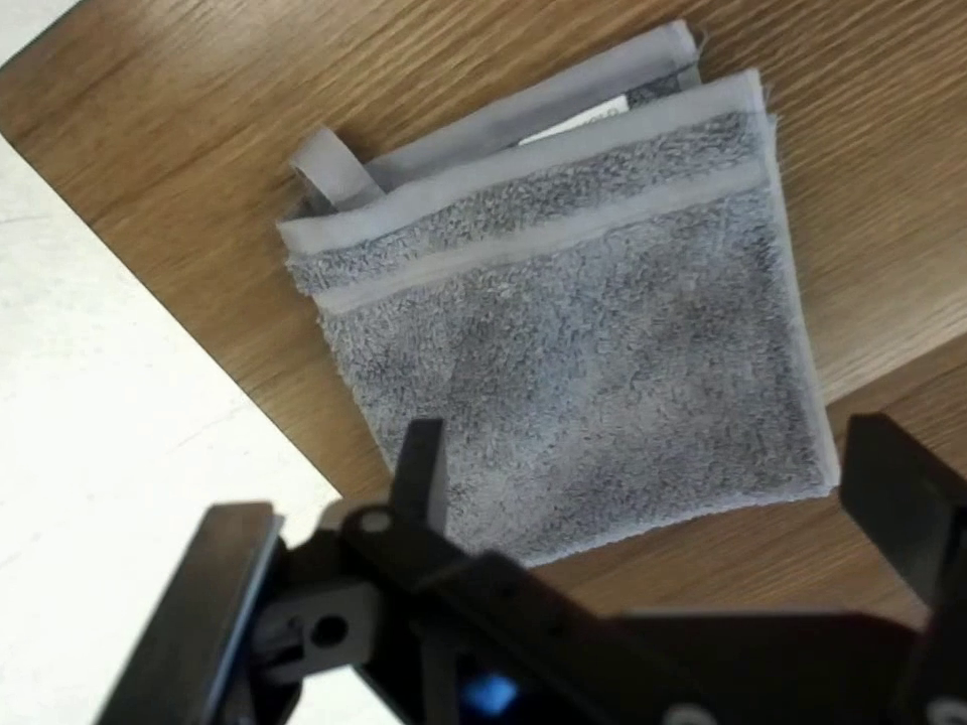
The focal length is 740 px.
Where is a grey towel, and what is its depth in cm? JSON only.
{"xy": [564, 342], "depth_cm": 26.6}
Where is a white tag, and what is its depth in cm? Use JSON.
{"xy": [574, 121], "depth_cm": 25.6}
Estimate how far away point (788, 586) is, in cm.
36.7
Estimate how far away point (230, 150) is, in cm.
26.8
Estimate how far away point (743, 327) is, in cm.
26.1
